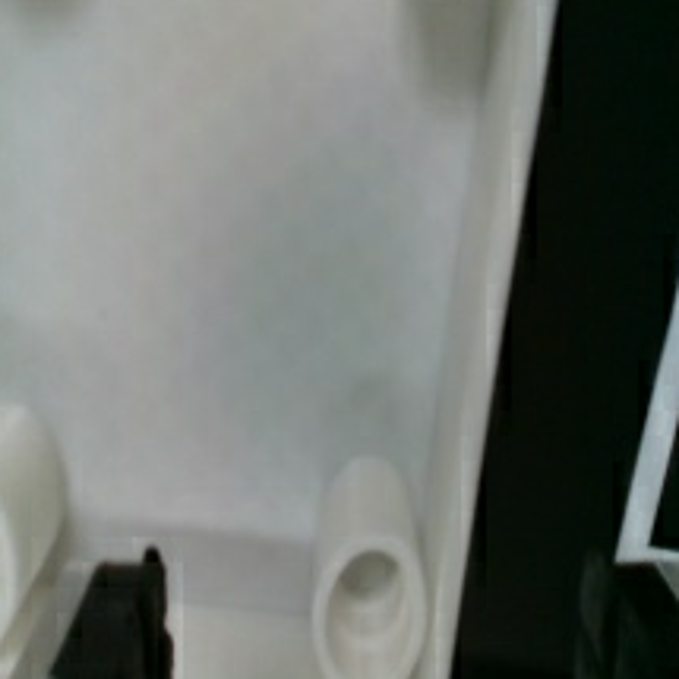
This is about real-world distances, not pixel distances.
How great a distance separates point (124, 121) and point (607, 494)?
0.564ft

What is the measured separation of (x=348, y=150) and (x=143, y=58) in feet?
0.20

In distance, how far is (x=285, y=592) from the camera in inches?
6.83

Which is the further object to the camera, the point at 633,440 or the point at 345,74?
the point at 633,440

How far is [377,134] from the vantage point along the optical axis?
0.15 metres

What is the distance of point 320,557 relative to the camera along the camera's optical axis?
154 mm

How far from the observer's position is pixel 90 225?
0.15m

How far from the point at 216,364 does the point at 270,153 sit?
0.04 m

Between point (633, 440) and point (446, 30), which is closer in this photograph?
point (446, 30)

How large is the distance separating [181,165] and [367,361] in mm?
66

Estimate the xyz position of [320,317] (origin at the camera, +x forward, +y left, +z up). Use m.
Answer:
(0.157, 0.006, 0.004)

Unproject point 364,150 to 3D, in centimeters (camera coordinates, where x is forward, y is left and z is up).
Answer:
(14.9, -0.8, 3.2)

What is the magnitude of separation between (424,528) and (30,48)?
0.14 metres

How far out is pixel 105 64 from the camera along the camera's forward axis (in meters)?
0.14

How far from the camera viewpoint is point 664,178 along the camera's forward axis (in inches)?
6.15

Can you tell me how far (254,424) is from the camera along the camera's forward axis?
16.2 cm

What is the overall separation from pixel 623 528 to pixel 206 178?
0.16m

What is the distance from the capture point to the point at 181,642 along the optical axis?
0.17m

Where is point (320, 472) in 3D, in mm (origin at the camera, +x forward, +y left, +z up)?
(167, 6, -25)

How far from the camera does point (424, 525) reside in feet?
0.56
